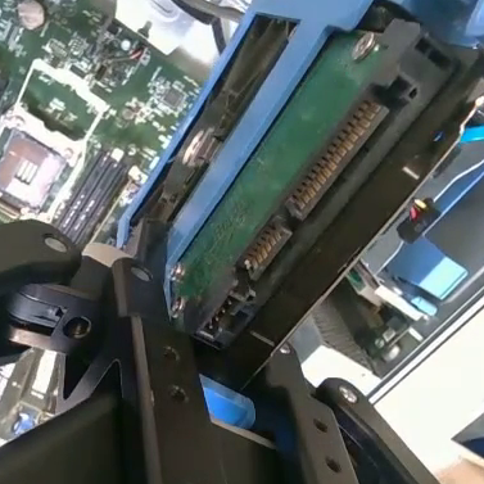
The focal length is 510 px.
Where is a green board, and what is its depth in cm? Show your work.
Position in the image: (322, 99)
Edges: (187, 299), (353, 56)
Span in the image = √((353 − 187)² + (299 − 56)²) = 294 px
Physical span ≈ 6.2 cm
Distance = focal length × physical span ÷ span in the image = 510 × 6.2 ÷ 294 = 10.8 cm
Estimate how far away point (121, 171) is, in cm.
45.6
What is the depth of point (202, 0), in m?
0.319
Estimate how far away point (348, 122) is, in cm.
9.5
